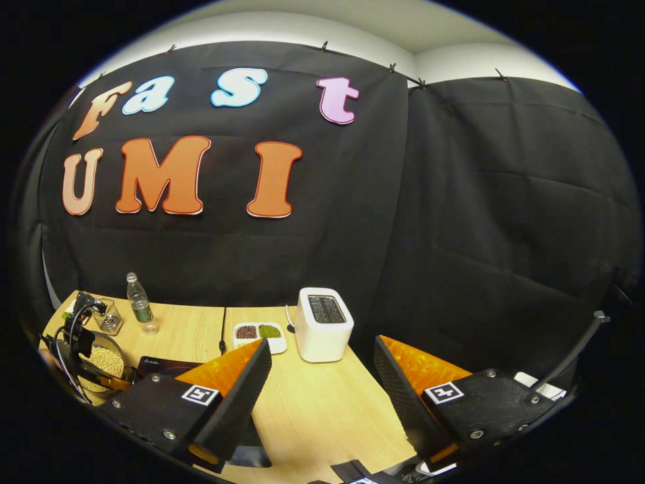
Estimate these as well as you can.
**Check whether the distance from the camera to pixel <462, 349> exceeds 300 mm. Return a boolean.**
True

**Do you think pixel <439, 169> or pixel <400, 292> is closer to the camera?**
Pixel <439, 169>.

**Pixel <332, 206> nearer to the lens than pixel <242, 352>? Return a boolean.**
False

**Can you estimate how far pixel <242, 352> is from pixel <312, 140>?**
733 mm.

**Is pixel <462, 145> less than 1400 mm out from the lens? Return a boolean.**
True

